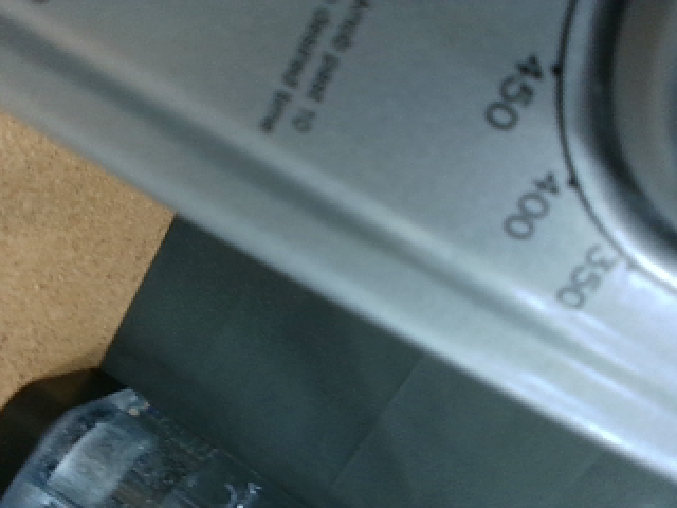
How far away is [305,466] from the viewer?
0.48 m

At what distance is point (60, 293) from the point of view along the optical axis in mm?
360

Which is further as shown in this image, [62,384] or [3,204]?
[62,384]

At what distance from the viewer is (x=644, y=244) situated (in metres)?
0.06

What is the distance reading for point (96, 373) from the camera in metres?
0.46

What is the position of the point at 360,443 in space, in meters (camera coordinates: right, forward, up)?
(0.009, 0.461, -0.137)

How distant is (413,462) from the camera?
0.45m

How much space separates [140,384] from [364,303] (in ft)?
1.54

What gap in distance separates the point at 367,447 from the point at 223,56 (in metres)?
0.43

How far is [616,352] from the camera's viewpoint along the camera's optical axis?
6.1 centimetres

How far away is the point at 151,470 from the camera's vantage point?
0.42m

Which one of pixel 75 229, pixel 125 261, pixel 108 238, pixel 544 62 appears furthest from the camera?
pixel 125 261

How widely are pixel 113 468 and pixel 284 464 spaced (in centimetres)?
12.9

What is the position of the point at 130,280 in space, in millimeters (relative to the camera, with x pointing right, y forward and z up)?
(-149, 443, -20)

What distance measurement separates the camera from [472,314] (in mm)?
60

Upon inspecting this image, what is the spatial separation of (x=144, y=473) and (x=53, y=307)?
0.12 meters

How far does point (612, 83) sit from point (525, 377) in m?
0.03

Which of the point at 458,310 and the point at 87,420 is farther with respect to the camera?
the point at 87,420

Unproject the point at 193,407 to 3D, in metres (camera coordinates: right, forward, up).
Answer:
(-0.117, 0.490, -0.118)

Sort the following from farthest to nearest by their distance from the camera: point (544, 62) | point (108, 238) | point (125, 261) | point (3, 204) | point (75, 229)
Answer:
point (125, 261), point (108, 238), point (75, 229), point (3, 204), point (544, 62)

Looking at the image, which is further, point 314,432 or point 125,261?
point 314,432

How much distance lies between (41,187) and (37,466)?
18.9 cm

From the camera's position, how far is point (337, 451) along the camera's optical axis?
1.537ft
